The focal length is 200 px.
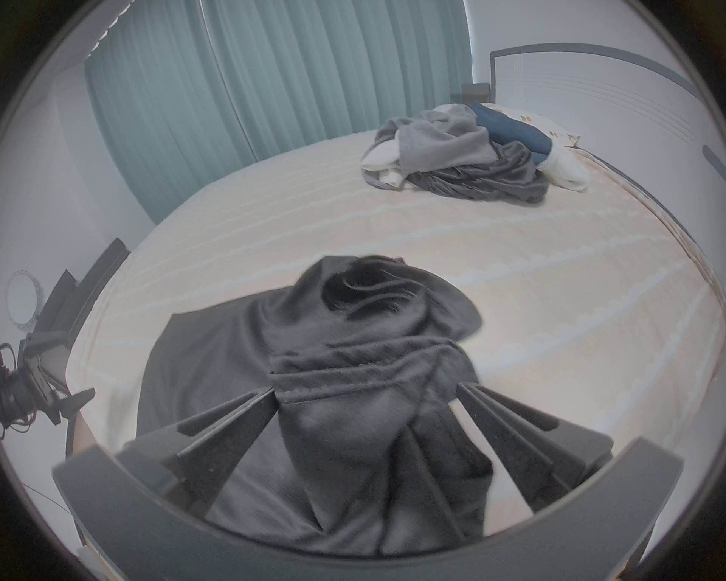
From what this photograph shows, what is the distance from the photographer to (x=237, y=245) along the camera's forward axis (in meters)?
0.293

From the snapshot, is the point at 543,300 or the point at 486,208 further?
the point at 486,208

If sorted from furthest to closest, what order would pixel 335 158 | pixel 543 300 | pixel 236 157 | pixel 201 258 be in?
pixel 236 157, pixel 335 158, pixel 201 258, pixel 543 300

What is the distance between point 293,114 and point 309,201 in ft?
4.480

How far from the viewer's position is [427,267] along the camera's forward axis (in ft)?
0.595

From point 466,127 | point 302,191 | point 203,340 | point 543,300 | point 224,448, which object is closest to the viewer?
point 224,448

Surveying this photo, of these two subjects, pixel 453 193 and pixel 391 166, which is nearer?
pixel 453 193

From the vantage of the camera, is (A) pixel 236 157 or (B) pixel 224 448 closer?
(B) pixel 224 448

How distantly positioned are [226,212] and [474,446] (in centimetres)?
63.7

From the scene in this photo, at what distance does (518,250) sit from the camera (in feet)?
0.564

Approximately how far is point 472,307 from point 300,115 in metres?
1.652

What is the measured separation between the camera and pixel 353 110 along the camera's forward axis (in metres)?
1.066

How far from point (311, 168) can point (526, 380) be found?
26.20 inches

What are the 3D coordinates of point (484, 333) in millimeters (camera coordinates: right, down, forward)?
(91, 31, 130)

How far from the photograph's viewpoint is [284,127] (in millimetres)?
1124

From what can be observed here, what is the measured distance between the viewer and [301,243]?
0.248 meters

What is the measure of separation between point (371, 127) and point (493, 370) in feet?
5.309

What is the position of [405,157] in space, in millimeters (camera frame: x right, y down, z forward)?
(60, -184, 236)

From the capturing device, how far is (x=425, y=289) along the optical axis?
0.453 ft

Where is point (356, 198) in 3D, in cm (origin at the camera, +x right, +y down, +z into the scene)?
(-1.0, -15.1, 30.5)

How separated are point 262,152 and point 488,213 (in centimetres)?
172.0

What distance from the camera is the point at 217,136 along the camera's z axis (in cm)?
107.4

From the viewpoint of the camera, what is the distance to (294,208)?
1.094 feet
